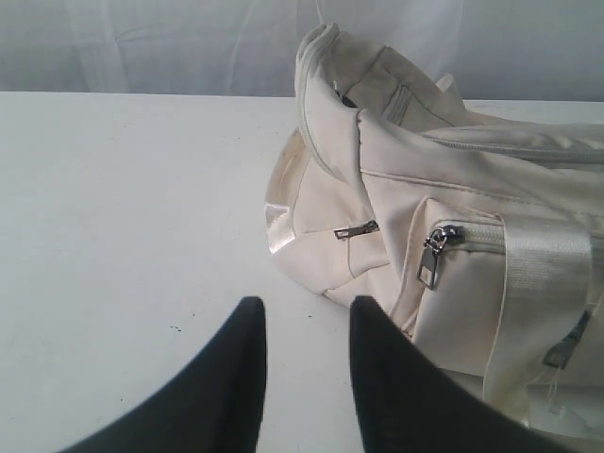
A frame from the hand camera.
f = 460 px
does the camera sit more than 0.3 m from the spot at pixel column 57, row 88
yep
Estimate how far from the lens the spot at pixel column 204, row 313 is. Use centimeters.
It's roughly 33.5 cm from the lens.
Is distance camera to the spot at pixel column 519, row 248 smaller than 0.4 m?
yep
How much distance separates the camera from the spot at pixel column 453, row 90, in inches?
I'd estimate 18.2 in.
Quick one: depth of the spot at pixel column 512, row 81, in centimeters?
80.8 cm, roughly.
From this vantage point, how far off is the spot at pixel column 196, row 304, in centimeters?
Somewhere near 34.2 cm.
